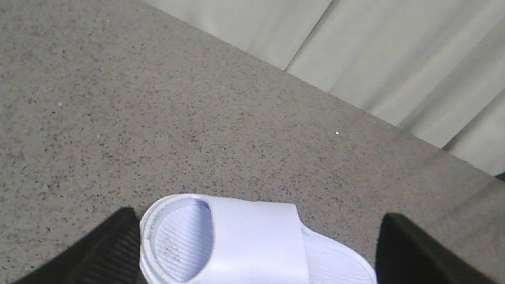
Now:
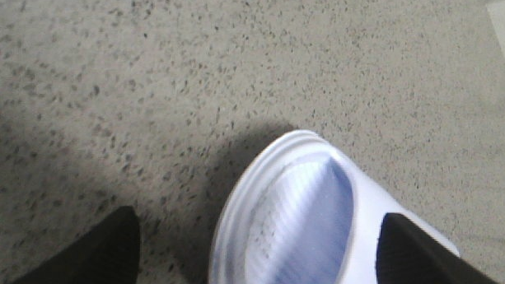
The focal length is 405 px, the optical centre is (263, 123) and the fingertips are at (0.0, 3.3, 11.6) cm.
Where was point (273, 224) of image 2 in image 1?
[173, 244]
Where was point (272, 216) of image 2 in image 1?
[170, 240]
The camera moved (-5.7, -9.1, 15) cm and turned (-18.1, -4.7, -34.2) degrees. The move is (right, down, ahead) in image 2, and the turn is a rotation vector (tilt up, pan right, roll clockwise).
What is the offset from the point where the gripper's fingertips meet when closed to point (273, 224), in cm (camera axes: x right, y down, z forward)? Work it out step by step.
Same point in image 1: (173, 244)
Lens distortion: small
Without the rotation = (173, 244) rotated by (18.1, 4.7, 34.2) degrees = (194, 60)
Shift in y = 60 - 224 = -164 px
Pixels from centre = 60 - 123 = -63 px
Depth = (focal length * move down - pixels from centre * move ahead) / shift = (405 * (-9.1) - (-63) * 15) / (-164) = (-3685.5 - (-945)) / (-164) = -2740.5 / (-164) = 16.7 cm
Right of the camera = (x - centre x) * depth / focal length = (273 - 263) * 16.7 / 405 = 0.4 cm
Down from the camera = (y - centre y) * depth / focal length = (224 - 123) * 16.7 / 405 = 4.2 cm
From the fingertips = (right, down, depth) - fingertips = (0.4, 4.2, 16.7) - (0.0, 3.3, 11.6) = (0.4, 0.9, 5.1) cm
Would closing now pinch that exact spot? no
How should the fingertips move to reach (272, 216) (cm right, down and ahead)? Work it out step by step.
Same point in image 1: (170, 240)
Lens distortion: small
Without the rotation = (170, 240) rotated by (18.1, 4.7, 34.2) degrees = (193, 56)
Shift in y = 56 - 216 = -160 px
Pixels from centre = 56 - 123 = -67 px
Depth = (focal length * move down - pixels from centre * move ahead) / shift = (405 * (-9.1) - (-67) * 15) / (-160) = (-3685.5 - (-1005)) / (-160) = -2680.5 / (-160) = 16.8 cm
Right of the camera = (x - centre x) * depth / focal length = (272 - 263) * 16.8 / 405 = 0.4 cm
Down from the camera = (y - centre y) * depth / focal length = (216 - 123) * 16.8 / 405 = 3.9 cm
From the fingertips = (right, down, depth) - fingertips = (0.4, 3.9, 16.8) - (0.0, 3.3, 11.6) = (0.4, 0.6, 5.2) cm
Would closing now pinch that exact spot? no
